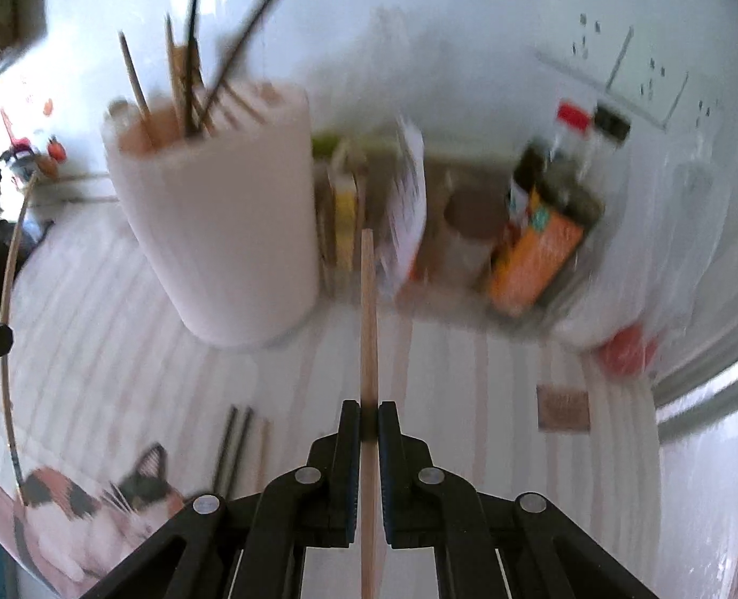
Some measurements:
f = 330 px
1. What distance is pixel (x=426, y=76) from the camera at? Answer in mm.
It's about 287 mm away.
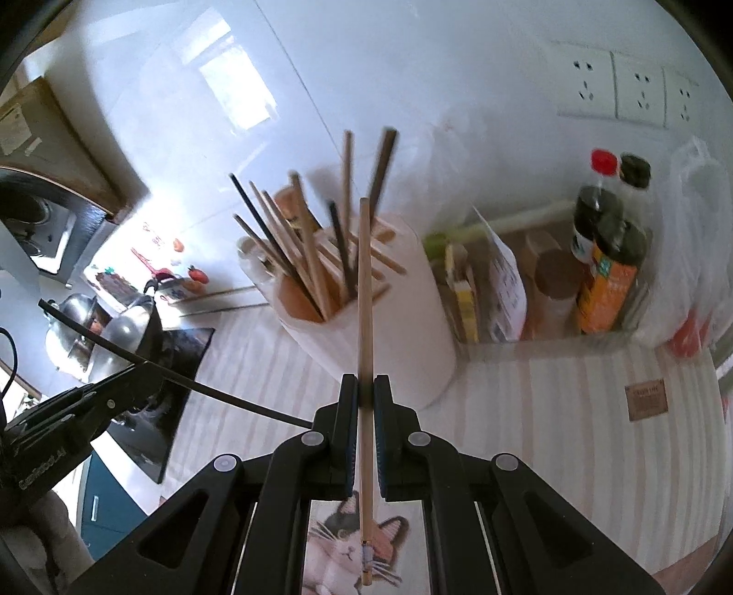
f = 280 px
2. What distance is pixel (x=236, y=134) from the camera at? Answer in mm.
It's about 324 mm away.
